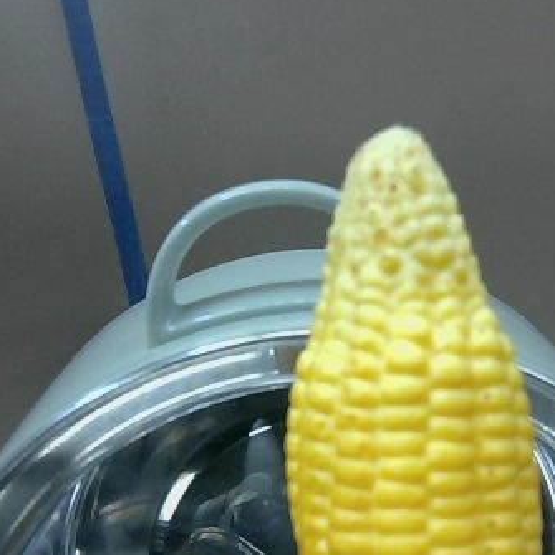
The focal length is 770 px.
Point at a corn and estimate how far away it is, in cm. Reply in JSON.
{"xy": [413, 479], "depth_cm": 11.6}
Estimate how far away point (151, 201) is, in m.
0.316
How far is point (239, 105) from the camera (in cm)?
31.0
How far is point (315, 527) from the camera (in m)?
0.127
